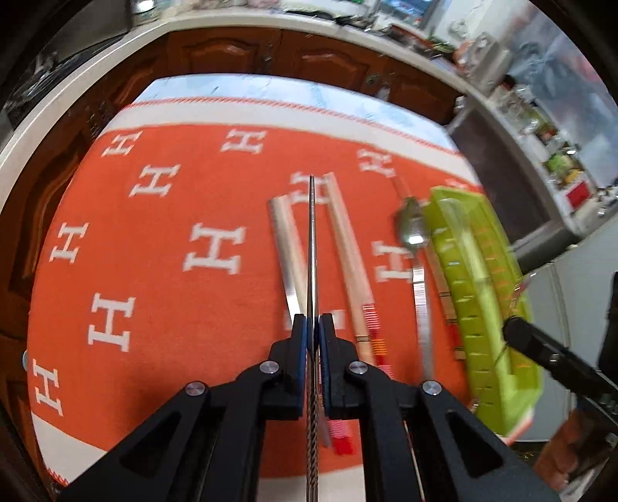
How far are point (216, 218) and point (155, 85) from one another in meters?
0.38

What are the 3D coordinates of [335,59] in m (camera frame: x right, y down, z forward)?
(0.087, -0.646, 0.550)

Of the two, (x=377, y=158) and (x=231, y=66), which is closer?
(x=377, y=158)

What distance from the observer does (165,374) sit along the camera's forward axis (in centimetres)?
13.8

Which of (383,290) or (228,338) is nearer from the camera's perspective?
(228,338)

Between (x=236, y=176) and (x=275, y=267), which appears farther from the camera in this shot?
(x=236, y=176)

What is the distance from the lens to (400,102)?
0.70 m

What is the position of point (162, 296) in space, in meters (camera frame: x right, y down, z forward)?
(-0.115, 0.028, 0.162)

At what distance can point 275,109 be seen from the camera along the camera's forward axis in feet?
0.97

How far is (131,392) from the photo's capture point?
0.404 feet

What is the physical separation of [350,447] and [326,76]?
0.90 metres

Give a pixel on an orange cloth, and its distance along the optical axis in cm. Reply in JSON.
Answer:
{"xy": [162, 309], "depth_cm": 15.8}

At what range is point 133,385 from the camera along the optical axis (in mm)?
126

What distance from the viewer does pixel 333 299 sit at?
19.7 cm

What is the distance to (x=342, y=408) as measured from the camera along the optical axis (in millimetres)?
63

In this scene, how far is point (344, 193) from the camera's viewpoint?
252mm

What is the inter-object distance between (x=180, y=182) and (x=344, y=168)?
0.19 m

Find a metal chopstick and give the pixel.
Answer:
(311, 247)

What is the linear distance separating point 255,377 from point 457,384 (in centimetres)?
22.7
